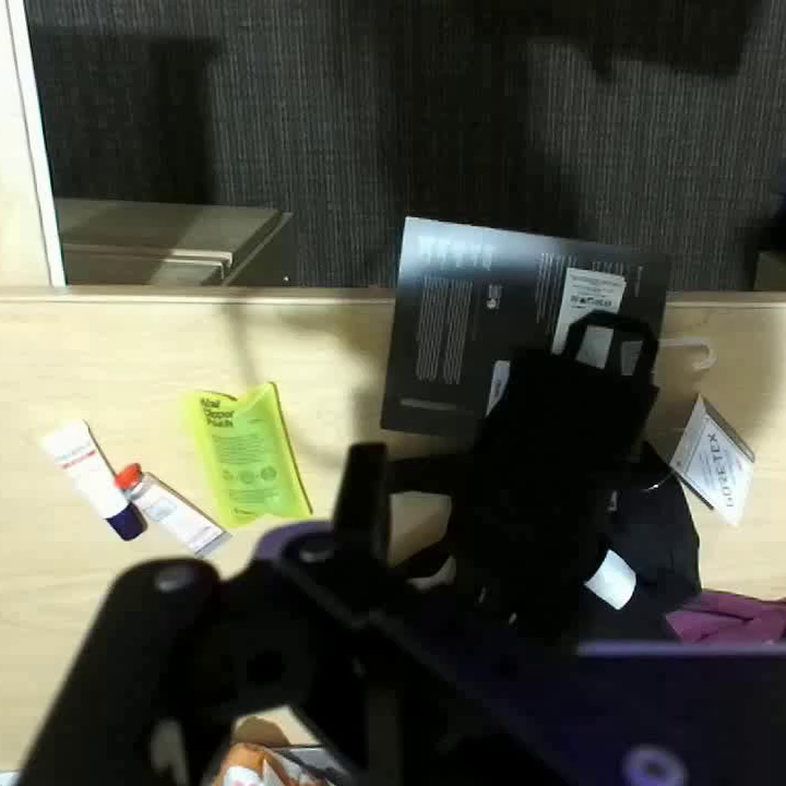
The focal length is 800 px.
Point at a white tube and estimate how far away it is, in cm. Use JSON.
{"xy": [86, 469], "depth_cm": 50.2}
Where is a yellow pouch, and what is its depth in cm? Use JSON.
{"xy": [249, 453], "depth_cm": 49.4}
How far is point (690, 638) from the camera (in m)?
0.555
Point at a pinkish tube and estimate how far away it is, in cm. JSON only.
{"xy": [178, 513], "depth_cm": 52.2}
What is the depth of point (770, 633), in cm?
55.4
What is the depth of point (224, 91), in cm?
114.7
